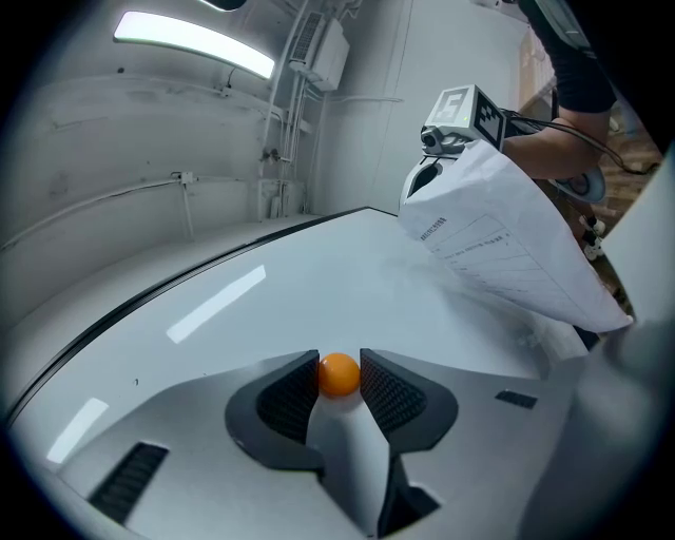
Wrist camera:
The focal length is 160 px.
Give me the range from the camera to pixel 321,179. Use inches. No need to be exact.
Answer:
81 inches
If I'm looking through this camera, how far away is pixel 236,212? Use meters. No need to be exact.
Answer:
1.42 meters
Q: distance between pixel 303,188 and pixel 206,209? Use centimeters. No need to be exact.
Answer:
133 centimeters
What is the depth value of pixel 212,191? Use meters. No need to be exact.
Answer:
1.11 meters
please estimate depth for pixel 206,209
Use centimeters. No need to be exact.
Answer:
112 centimeters
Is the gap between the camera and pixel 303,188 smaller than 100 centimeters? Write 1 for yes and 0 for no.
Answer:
0
